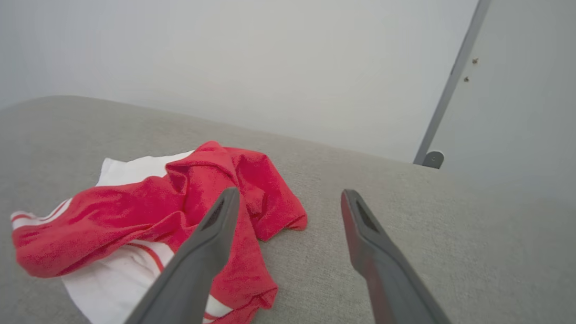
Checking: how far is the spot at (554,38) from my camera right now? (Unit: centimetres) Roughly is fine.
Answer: 44 cm.
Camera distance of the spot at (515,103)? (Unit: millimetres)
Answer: 518 mm.
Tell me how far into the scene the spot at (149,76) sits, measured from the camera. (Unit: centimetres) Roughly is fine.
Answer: 66 cm.
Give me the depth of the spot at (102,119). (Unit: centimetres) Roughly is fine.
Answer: 44 cm.
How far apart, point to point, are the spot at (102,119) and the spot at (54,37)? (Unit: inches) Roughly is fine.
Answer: 18 in.
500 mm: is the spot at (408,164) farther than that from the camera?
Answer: No.
